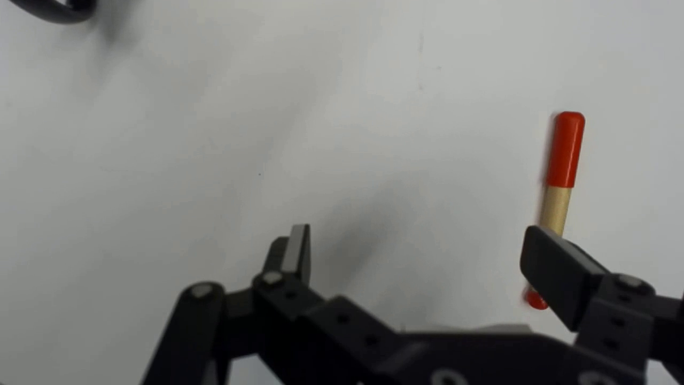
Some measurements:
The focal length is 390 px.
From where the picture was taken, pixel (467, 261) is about 269 mm away.
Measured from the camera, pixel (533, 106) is 257 mm away.
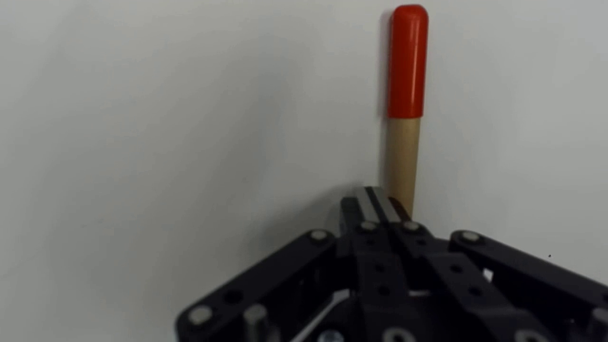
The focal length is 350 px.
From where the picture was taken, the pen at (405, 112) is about 155 mm away.
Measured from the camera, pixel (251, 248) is 172 mm away.
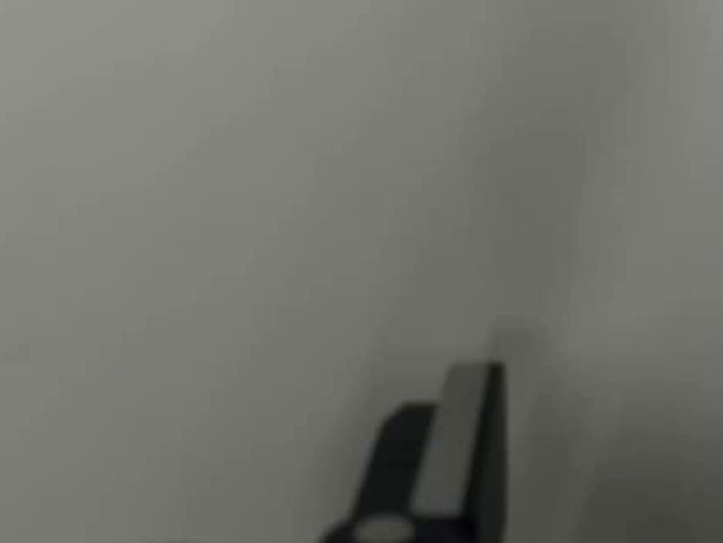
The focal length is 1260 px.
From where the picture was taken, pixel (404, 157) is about 165 mm away.
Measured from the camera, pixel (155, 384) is 173 mm away.
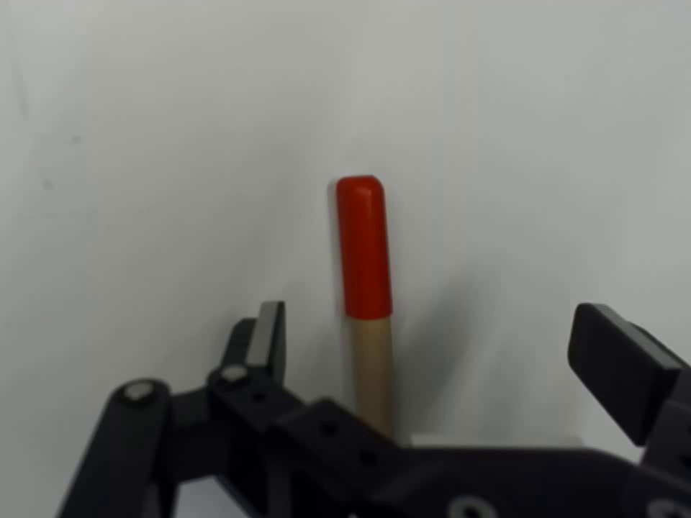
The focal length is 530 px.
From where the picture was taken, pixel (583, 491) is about 88 mm away.
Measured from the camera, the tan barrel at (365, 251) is 174 mm away.
